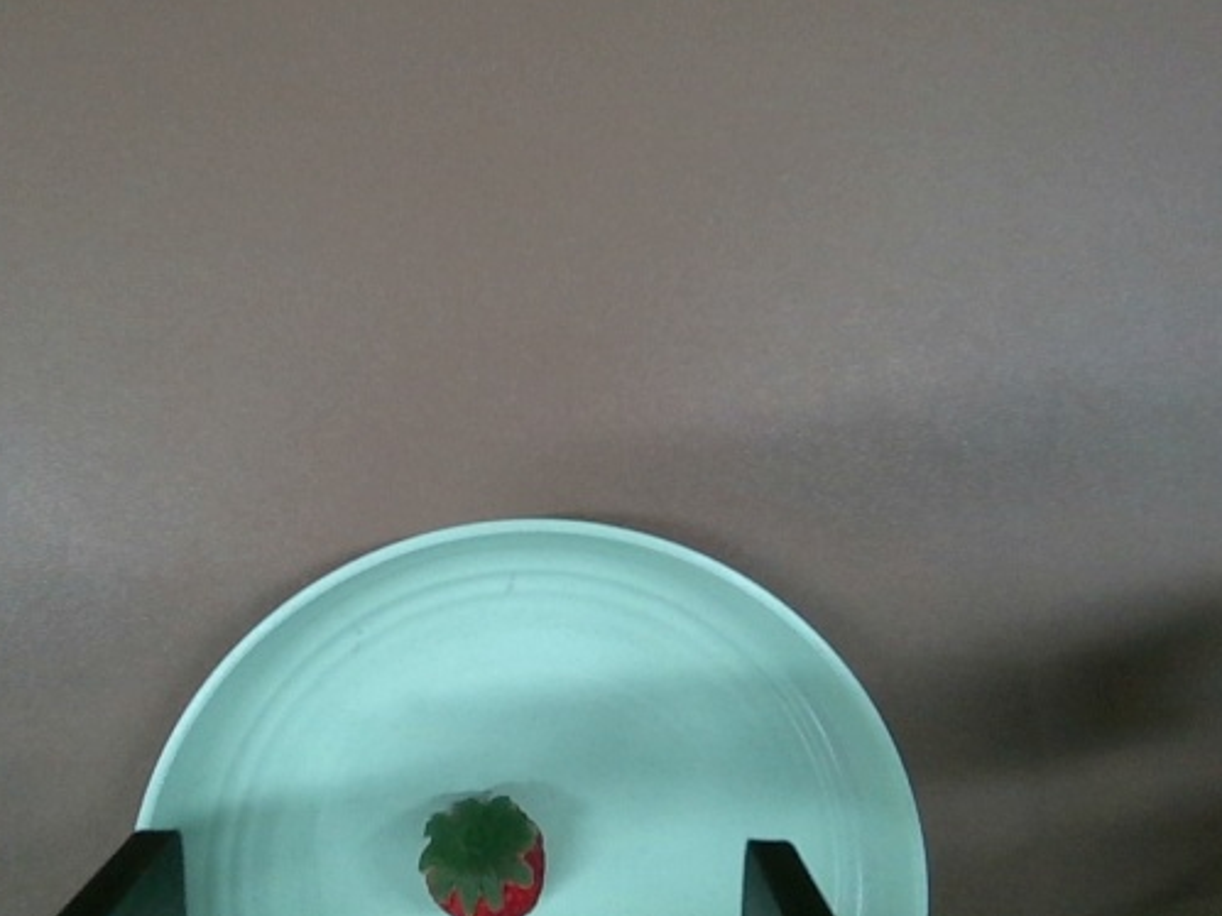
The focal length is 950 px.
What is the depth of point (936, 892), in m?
0.264
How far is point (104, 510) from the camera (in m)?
0.249
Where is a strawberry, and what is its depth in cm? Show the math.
Position in the image: (481, 863)
Edge pixels: (419, 864), (544, 864)
Size in the image = 544 - 419 = 125 px
Physical size ≈ 3.1 cm
Distance = focal length · physical size / size in the image = 950 · 3.1 / 125 = 23.6 cm
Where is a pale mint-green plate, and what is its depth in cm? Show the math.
Position in the image: (584, 669)
Edge pixels: (143, 814), (914, 814)
Size in the image = 914 - 143 = 771 px
Physical size ≈ 18.8 cm
Distance = focal length · physical size / size in the image = 950 · 18.8 / 771 = 23.2 cm
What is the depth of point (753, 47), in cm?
25.4
